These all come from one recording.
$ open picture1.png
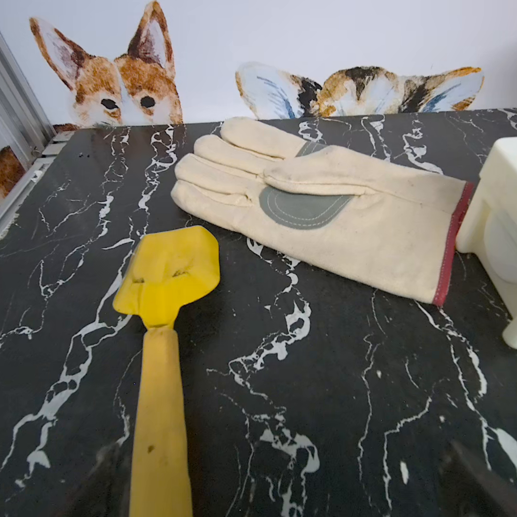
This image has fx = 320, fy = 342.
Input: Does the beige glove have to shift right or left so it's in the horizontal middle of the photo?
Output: Left
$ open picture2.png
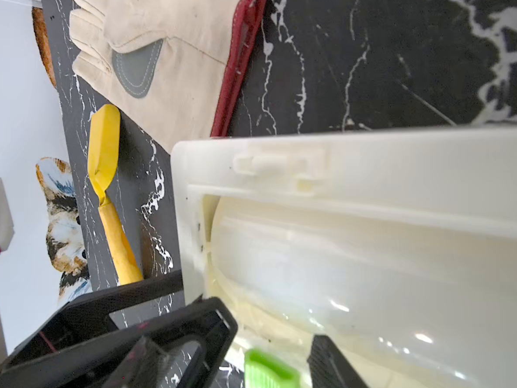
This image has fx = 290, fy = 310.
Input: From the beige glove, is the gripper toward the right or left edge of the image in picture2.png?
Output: Right
